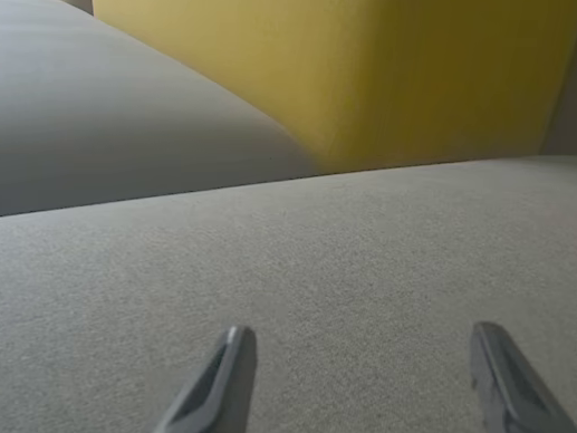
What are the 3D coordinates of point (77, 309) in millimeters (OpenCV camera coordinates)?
(-95, 42, 256)

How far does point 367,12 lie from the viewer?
0.530m

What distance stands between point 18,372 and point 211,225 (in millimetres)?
149

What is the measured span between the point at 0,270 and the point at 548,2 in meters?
0.555

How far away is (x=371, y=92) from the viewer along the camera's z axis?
55.7cm

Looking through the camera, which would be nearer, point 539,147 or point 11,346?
point 11,346

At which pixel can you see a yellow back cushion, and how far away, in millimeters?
(337, 3), 556 millimeters

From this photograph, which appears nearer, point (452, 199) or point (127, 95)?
point (452, 199)

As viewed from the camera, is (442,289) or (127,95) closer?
(442,289)

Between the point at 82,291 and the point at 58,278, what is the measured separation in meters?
0.019

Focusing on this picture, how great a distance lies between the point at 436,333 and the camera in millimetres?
250

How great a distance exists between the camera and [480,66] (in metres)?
0.563

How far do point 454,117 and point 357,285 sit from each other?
35.9cm

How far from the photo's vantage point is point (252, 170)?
589mm

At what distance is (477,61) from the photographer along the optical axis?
1.836ft

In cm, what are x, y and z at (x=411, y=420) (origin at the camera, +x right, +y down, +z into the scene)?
(4.6, 7.7, 19.8)

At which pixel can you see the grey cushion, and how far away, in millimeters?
(316,314), 259 millimeters

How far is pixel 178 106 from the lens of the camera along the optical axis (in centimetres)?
63.9

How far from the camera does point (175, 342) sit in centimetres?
23.7
